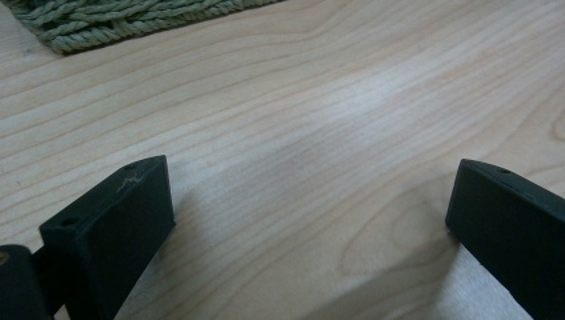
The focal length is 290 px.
How far away from the viewer does the basket weave at column 120, row 20 sit? Report lengths in inches. Leave out the unit.
4.8

The spot at pixel column 283, row 47 further away than the spot at pixel column 280, row 154? Return a boolean.
True

Let me know the depth of the spot at pixel column 331, row 32. Report lengths in inches. Leave out the unit.
5.2

How far apart are the basket weave at column 120, row 20 and the spot at pixel column 209, row 15 in real space, point to point? Report lengths in inches. Leave out the unit.
1.5

Which of the two, the spot at pixel column 209, row 15 or the spot at pixel column 121, row 164, is further from the camera?
spot at pixel column 209, row 15

Determine the distance from the spot at pixel column 283, row 47 to the spot at pixel column 513, row 103. Report lengths in inches. Leave out the unit.
3.9

Estimate the distance that separates the spot at pixel column 121, row 164 and the spot at pixel column 331, row 32. Report lengths in inches. Leave out the unit.
4.1

Is the spot at pixel column 513, row 103 out past 3 in from the camera? Return a boolean.
True

